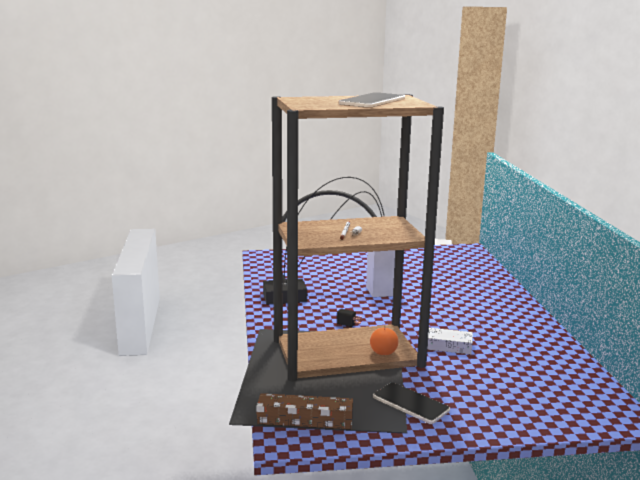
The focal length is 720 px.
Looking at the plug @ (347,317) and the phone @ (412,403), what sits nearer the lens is the phone.
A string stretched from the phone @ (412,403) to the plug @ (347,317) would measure 0.4 meters.
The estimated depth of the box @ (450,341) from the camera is 1.7 meters.
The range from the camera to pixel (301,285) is 1.9 meters.
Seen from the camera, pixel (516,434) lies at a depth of 1.4 meters.
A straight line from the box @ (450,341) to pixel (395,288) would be 0.2 meters long.
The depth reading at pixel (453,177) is 4.2 meters.
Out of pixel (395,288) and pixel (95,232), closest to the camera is pixel (395,288).
